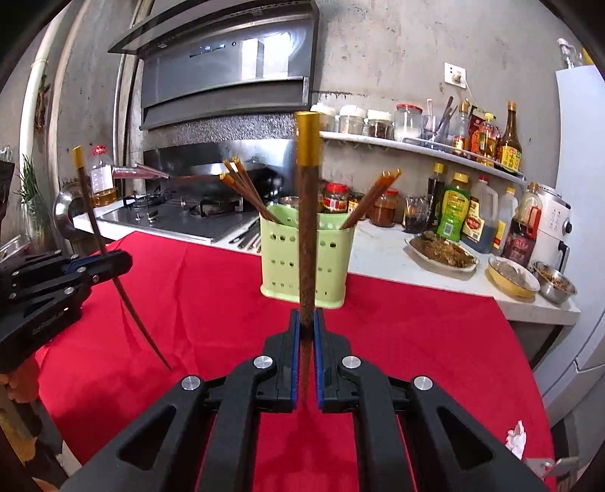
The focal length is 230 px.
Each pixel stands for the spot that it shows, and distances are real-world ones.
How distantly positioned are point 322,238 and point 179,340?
0.811ft

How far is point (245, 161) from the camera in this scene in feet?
2.844

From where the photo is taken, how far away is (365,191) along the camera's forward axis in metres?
0.807

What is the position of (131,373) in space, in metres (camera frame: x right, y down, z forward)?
(-0.220, 0.145, 0.207)

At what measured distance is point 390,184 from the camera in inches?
9.54

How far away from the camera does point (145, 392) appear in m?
0.190

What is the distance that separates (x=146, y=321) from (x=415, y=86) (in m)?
0.985

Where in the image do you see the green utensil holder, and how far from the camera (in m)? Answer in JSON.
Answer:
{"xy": [281, 250], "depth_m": 0.343}

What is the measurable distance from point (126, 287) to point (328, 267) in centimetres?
38.6

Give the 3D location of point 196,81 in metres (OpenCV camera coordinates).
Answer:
(-0.463, -0.750, 0.693)

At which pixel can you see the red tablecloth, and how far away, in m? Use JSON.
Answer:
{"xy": [189, 303], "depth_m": 0.345}

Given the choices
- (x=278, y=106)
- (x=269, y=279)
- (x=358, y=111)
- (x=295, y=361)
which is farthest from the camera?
(x=278, y=106)

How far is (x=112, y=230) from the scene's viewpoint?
61.9cm

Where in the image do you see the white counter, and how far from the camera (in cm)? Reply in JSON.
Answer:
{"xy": [397, 265], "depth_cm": 52.2}

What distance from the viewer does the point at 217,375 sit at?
0.237 metres

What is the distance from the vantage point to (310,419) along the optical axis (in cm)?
19.9

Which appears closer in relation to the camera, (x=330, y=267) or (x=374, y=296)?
(x=330, y=267)

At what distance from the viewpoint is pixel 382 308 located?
14.57 inches

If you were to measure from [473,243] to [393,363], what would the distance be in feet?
2.109
